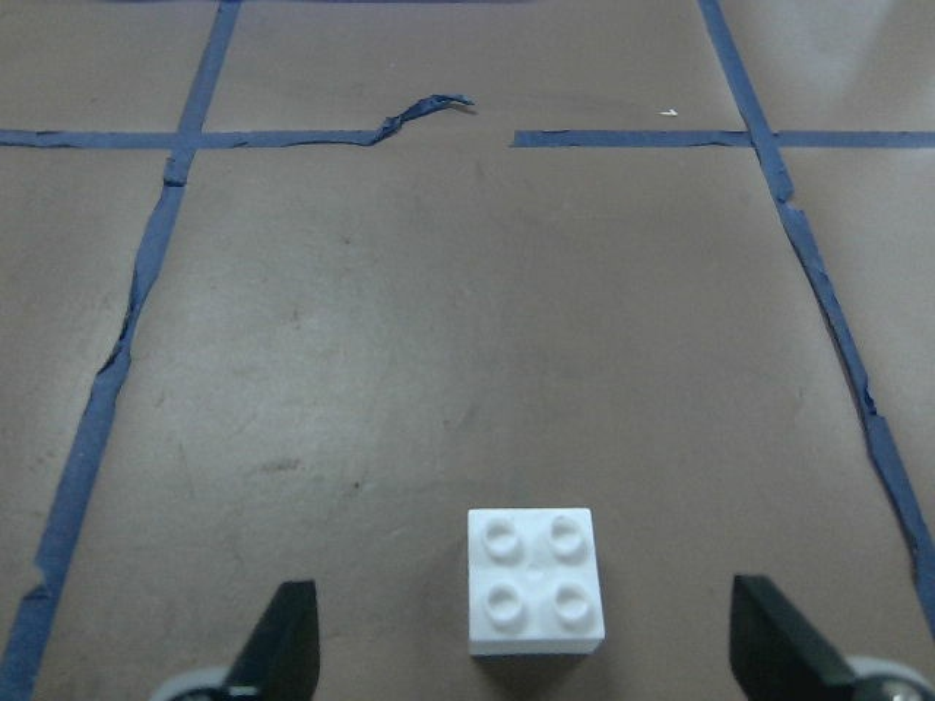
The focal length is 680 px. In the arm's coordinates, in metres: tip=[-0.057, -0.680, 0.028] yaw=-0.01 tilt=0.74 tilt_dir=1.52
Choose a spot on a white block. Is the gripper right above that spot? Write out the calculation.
White block: pixel (533, 587)
Going straight down, the gripper lands at: (520, 595)
Offset right in the image ≈ 0.003 m
Offset up in the image ≈ 0.002 m
Image right, in the arm's axes = (cos(yaw), sin(yaw)) = (cos(-0.01), sin(-0.01)) = (1.000, -0.010)
Image up, in the arm's axes = (-sin(yaw), cos(yaw)) = (0.010, 1.000)
Move = offset right * image right + offset up * image up = 0.003 * (1.000, -0.010) + 0.002 * (0.010, 1.000) = (0.003, 0.002) m
New position = tip + move = (-0.057, -0.680) + (0.003, 0.002) = (-0.054, -0.678) m
Length of the move = sqrt(0.003^2 + 0.002^2) = 0.004 m
Lined up (within 0.02 m)? 0.004 < 0.02, so yes
